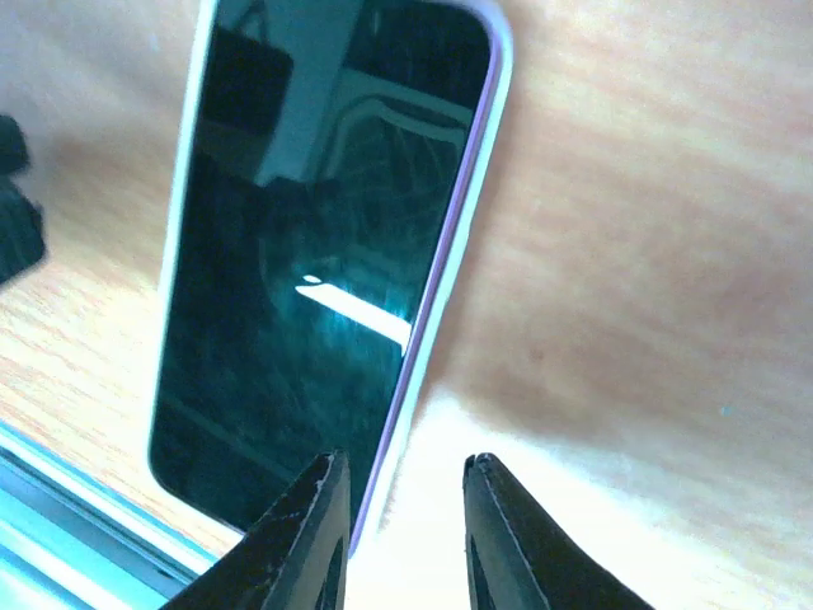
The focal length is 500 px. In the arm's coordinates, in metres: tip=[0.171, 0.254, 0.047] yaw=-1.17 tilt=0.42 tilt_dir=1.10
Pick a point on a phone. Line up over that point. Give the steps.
Phone: at (339, 121)
Where the gripper would land: (447, 410)
Error right in the picture ~ -0.023 m
Error up in the picture ~ 0.073 m
Picture right, in the arm's axes = (cos(yaw), sin(yaw)) = (cos(-1.17), sin(-1.17)) = (0.390, -0.921)
Picture up, in the arm's axes = (-sin(yaw), cos(yaw)) = (0.921, 0.390)
Move = error right * picture right + error up * picture up = -0.023 * (0.390, -0.921) + 0.073 * (0.921, 0.390) = (0.058, 0.050) m
New position = tip + move = (0.171, 0.254) + (0.058, 0.050) = (0.229, 0.304) m
Distance to move = sqrt(0.058**2 + 0.050**2) = 0.077 m
Lined up to begin with (within 0.02 m)? 0.077 >= 0.02, so no
